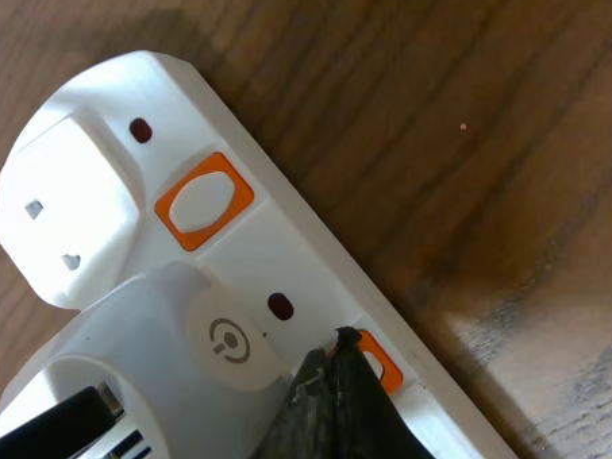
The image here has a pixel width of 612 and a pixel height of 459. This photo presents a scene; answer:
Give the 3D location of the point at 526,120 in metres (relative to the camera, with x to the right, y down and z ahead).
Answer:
(0.050, -0.025, 0.098)

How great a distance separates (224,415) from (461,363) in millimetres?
65

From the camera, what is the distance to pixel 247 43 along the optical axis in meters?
0.119

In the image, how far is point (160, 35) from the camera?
128 millimetres

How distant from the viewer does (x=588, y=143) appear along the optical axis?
0.094 m

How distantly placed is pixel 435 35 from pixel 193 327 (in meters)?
0.084

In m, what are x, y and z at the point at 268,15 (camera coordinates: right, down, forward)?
(-0.010, -0.057, 0.115)

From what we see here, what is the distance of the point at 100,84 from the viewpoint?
0.110 m

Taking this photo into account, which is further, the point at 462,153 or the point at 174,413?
the point at 462,153

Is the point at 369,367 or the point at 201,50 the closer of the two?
the point at 369,367

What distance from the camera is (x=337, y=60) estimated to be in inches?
4.36

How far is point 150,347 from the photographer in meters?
0.076

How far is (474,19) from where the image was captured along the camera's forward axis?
9.8 centimetres

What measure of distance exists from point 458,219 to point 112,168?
0.084 meters

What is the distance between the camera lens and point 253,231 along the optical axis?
0.103 metres

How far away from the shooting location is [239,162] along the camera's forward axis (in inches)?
4.14

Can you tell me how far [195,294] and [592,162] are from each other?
89 millimetres

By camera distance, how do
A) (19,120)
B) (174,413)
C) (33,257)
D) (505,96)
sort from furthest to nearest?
(19,120), (33,257), (505,96), (174,413)

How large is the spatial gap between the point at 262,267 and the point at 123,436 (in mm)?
43

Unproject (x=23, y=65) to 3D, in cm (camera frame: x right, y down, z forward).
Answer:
(-9.6, -5.6, 14.9)

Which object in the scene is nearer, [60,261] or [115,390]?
[115,390]

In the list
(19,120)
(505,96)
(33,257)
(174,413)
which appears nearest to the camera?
(174,413)
